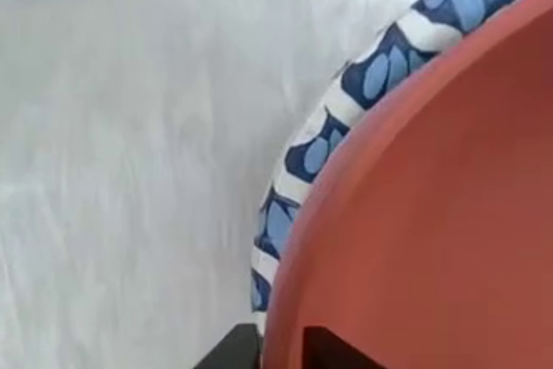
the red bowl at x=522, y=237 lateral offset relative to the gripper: Right 5.7 centimeters
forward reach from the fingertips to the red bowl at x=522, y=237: 2.0 centimeters
